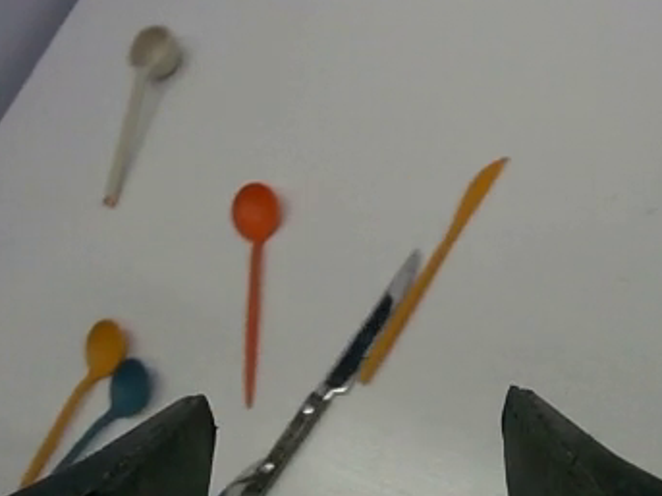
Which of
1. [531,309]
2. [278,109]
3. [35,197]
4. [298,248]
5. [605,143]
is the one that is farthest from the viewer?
[35,197]

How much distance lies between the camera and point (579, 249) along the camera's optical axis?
47.9cm

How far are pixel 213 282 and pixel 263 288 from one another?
0.05 m

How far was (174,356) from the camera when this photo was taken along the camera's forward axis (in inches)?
22.49

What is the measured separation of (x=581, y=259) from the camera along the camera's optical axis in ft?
1.56

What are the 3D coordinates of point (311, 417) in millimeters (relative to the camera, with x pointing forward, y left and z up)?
(497, 12, -112)

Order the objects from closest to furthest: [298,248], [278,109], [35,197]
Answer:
[298,248] < [278,109] < [35,197]

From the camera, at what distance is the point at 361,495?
45.9cm

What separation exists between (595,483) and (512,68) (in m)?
0.52

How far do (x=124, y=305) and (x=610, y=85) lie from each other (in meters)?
0.40

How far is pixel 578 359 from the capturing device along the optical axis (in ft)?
1.46

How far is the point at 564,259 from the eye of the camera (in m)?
0.48

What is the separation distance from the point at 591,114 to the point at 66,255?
44.4 cm

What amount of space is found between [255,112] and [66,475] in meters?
0.58

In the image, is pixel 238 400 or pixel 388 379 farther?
pixel 238 400

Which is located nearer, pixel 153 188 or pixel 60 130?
pixel 153 188

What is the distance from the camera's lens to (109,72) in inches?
30.41

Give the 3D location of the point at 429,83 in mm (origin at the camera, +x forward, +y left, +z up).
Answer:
(599, -77, 126)

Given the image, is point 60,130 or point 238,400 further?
point 60,130

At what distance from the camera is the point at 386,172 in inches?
22.55

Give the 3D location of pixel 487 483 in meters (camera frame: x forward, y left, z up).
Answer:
(0.431, -0.091, -0.137)

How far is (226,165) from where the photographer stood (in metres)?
0.65

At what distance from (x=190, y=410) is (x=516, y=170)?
1.412 ft
